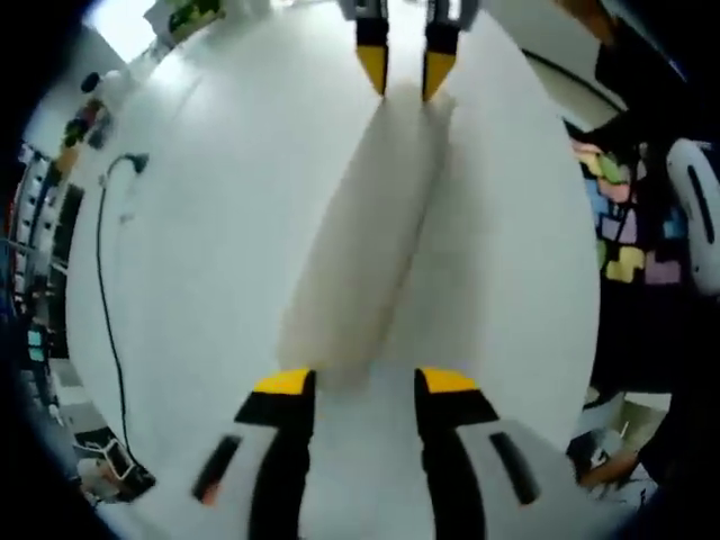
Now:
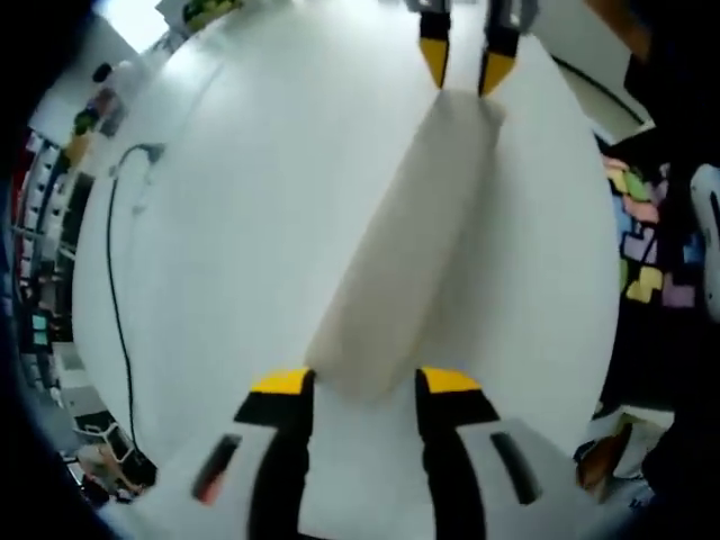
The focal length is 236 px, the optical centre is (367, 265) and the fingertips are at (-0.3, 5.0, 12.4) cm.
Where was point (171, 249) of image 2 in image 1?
[156, 255]
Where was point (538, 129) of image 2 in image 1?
[499, 122]
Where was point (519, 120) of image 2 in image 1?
[480, 115]
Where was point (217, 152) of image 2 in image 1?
[197, 160]
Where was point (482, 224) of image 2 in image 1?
[442, 219]
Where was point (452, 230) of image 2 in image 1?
[401, 230]
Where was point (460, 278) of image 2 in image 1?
[424, 271]
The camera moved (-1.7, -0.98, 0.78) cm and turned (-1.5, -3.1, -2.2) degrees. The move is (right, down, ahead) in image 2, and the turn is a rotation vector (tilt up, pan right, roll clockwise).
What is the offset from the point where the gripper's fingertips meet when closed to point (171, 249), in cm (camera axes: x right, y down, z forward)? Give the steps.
In image 1: (156, 255)
Lens distortion: too large to triangulate
Depth ≈ 18.6 cm
Right of the camera ≈ -20.8 cm
Down from the camera ≈ -1.8 cm
From the fingertips = (right, down, depth) − fingertips = (-20.8, -1.8, 18.6) − (-0.3, 5.0, 12.4) = (-20.5, -6.8, 6.2) cm
Between the fingers? no
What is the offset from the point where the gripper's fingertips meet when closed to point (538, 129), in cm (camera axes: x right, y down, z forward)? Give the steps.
In image 1: (499, 122)
Lens distortion: too large to triangulate
Depth ≈ 15.4 cm
Right of the camera ≈ 16.6 cm
Down from the camera ≈ -13.2 cm
From the fingertips = (right, down, depth) − fingertips = (16.6, -13.2, 15.4) − (-0.3, 5.0, 12.4) = (16.9, -18.2, 3.0) cm
Between the fingers? no
